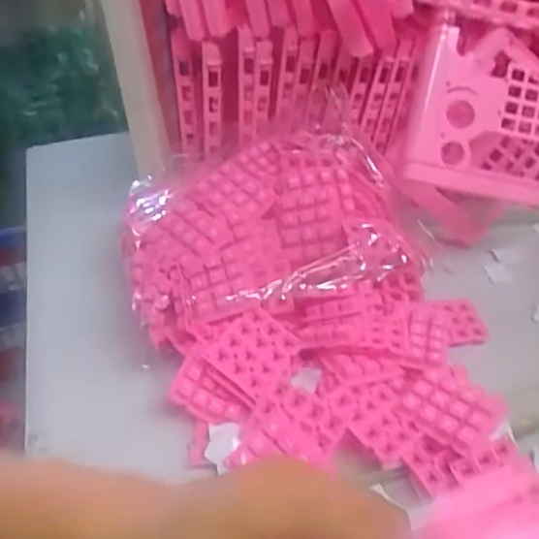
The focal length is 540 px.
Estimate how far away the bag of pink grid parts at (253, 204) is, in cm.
47.0
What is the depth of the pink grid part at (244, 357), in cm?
39.6
